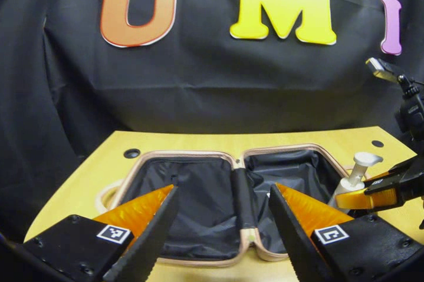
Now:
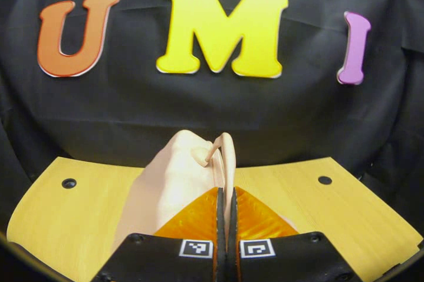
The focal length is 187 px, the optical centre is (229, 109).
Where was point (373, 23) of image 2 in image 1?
[402, 3]
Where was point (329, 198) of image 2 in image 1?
[384, 157]
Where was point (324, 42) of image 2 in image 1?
[366, 17]
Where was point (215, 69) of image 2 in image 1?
[282, 36]
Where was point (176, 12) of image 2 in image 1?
out of view
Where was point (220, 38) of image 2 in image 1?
[284, 10]
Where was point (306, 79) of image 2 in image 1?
[356, 47]
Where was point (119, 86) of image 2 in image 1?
[193, 51]
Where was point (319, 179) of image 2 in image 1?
[372, 142]
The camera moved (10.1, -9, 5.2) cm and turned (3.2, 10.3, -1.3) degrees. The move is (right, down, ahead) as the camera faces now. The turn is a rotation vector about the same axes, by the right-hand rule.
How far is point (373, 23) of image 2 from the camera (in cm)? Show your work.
Match in image 1: (402, 3)
Lens distortion: too large to triangulate
Estimated depth ~ 47.6 cm
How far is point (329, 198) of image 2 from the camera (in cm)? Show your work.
Match in image 1: (384, 157)
Lens distortion: too large to triangulate
Estimated depth ~ 42.3 cm
